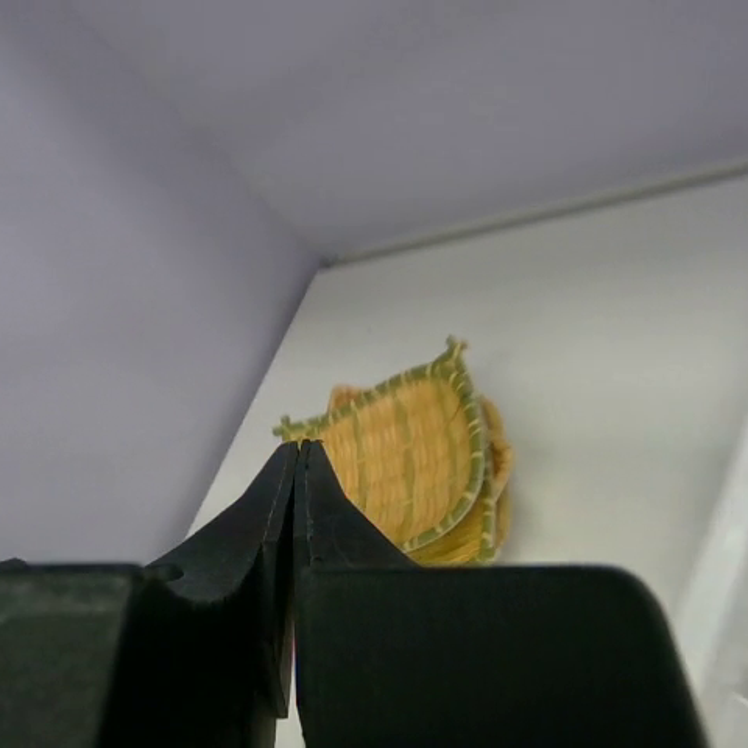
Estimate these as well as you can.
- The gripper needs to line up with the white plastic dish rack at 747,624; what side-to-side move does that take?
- 17.9cm right
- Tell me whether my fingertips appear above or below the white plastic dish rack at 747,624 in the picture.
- above
